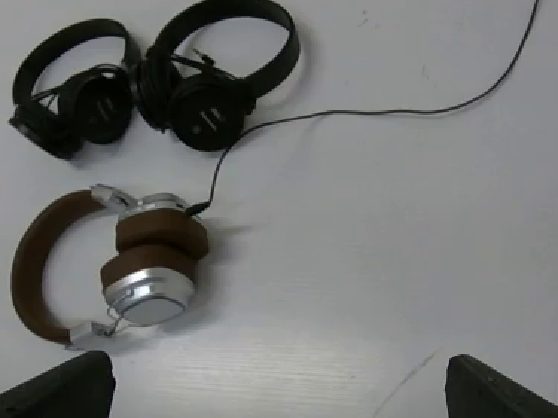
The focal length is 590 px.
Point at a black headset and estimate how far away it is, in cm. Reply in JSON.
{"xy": [204, 107], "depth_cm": 52.5}
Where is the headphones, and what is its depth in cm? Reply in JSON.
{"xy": [148, 283], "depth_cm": 47.7}
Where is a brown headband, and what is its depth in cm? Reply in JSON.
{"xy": [75, 206], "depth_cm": 58.2}
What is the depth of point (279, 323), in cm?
50.3
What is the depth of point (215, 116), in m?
0.53
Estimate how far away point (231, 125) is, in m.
0.54
